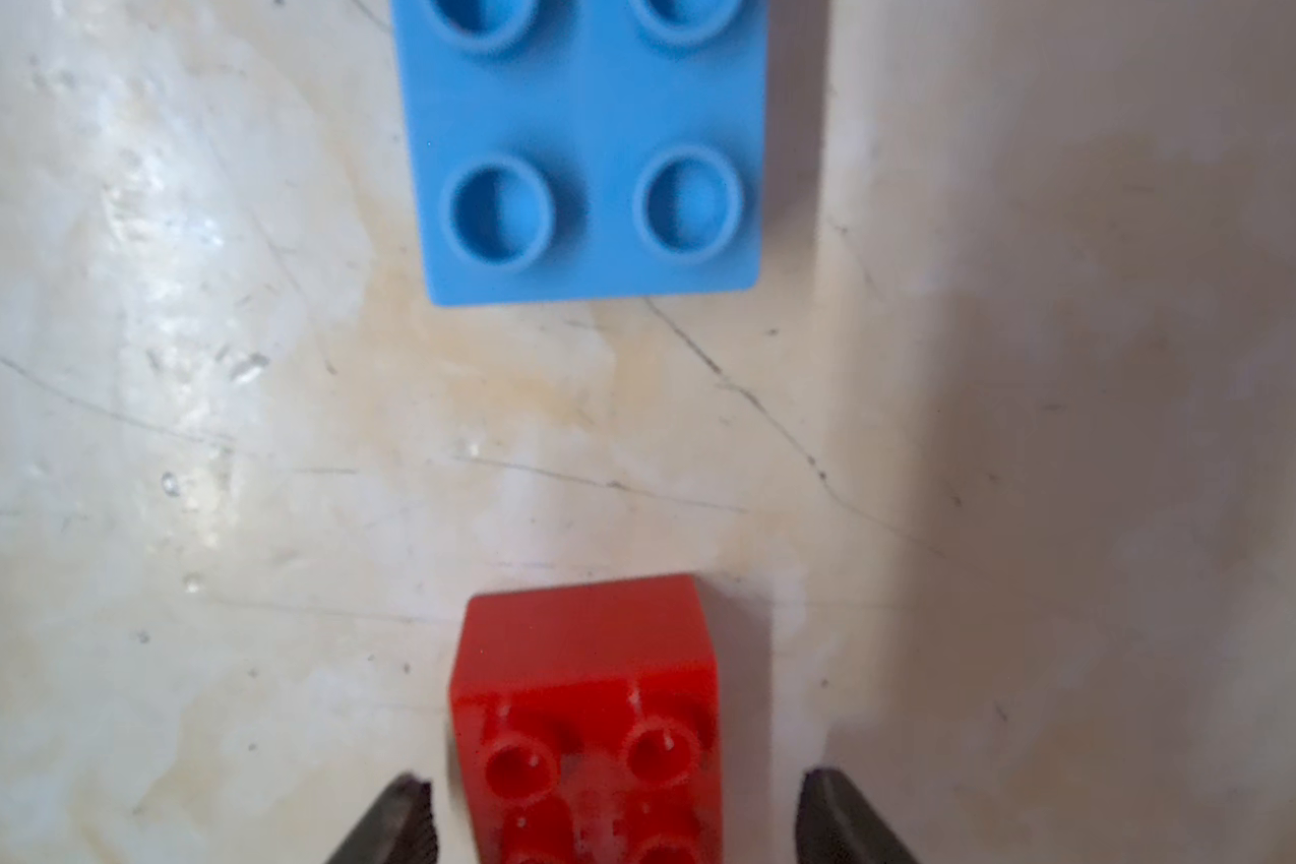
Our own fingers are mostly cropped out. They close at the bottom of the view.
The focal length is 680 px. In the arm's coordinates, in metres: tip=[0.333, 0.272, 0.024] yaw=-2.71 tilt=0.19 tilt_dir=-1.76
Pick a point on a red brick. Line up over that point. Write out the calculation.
Red brick: pixel (594, 689)
Going straight down, the gripper lands at: (612, 833)
Offset right in the picture: about -0.002 m
Offset up in the picture: about 0.029 m
Picture right, in the arm's axes = (cos(yaw), sin(yaw)) = (cos(-2.71), sin(-2.71)) = (-0.908, -0.418)
Picture up, in the arm's axes = (-sin(yaw), cos(yaw)) = (0.418, -0.908)
Move = offset right * picture right + offset up * picture up = -0.002 * (-0.908, -0.418) + 0.029 * (0.418, -0.908) = (0.014, -0.025) m
Goal = tip + move = (0.333, 0.272) + (0.014, -0.025) = (0.347, 0.247) m
Distance to move = sqrt(0.014^2 + (-0.025)^2) = 0.029 m
Lined up to begin with (within 0.02 m)? 0.029 >= 0.02, so no
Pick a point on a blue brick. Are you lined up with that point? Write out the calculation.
Blue brick: pixel (589, 74)
Going straight down, the gripper lands at: (612, 833)
Offset right in the picture: about -0.003 m
Offset up in the picture: about 0.088 m
Picture right, in the arm's axes = (cos(yaw), sin(yaw)) = (cos(-2.71), sin(-2.71)) = (-0.908, -0.418)
Picture up, in the arm's axes = (-sin(yaw), cos(yaw)) = (0.418, -0.908)
Move = offset right * picture right + offset up * picture up = -0.003 * (-0.908, -0.418) + 0.088 * (0.418, -0.908) = (0.040, -0.079) m
Goal = tip + move = (0.333, 0.272) + (0.040, -0.079) = (0.373, 0.193) m
Distance to move = sqrt(0.040^2 + (-0.079)^2) = 0.089 m
Lined up (within 0.02 m)? 0.089 >= 0.02, so no
